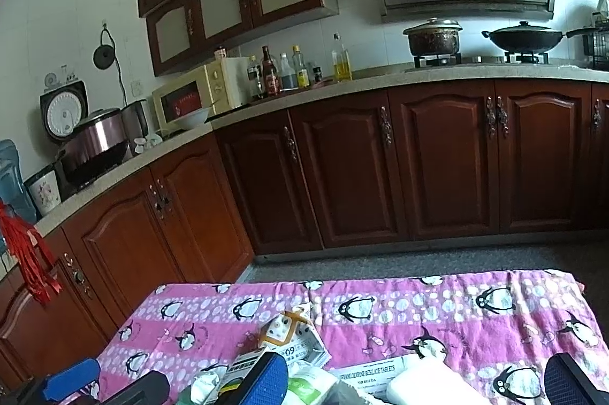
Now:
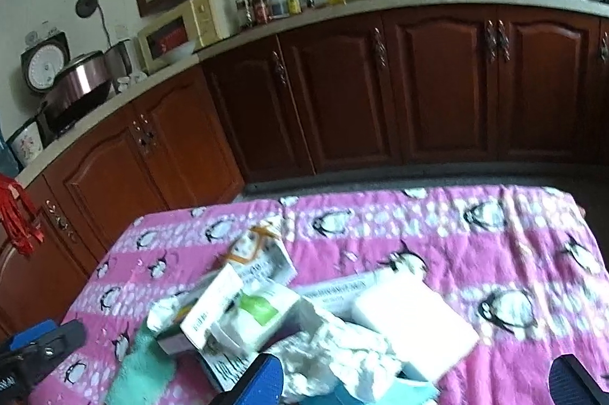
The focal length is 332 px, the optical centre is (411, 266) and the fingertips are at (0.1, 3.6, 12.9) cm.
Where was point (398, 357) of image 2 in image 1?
out of view
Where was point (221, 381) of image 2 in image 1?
out of view
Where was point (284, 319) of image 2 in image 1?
[325, 398]
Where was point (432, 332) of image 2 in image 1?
out of view
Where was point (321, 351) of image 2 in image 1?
out of view
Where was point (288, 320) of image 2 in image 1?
[327, 399]
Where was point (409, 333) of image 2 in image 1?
out of view
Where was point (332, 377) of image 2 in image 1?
out of view
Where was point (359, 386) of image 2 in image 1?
out of view
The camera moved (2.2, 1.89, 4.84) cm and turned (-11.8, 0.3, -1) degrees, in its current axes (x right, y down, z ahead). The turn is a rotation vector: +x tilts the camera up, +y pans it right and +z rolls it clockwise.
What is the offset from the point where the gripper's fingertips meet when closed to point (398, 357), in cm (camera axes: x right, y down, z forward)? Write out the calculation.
Match in image 1: out of view, so can't triangulate
Depth by eye ≈ 20.6 cm
Right of the camera ≈ -0.8 cm
Down from the camera ≈ 5.8 cm
From the fingertips = (right, down, depth) - fingertips = (-0.8, 5.8, 20.6) - (0.1, 3.6, 12.9) = (-0.9, 2.2, 7.7) cm
Between the fingers? no
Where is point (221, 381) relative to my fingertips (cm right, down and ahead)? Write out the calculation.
Match in image 1: out of view, so can't triangulate
Depth by eye ≈ 22.5 cm
Right of the camera ≈ -15.3 cm
Down from the camera ≈ 9.3 cm
From the fingertips = (right, down, depth) - fingertips = (-15.3, 9.3, 22.5) - (0.1, 3.6, 12.9) = (-15.4, 5.7, 9.6) cm
Between the fingers? no
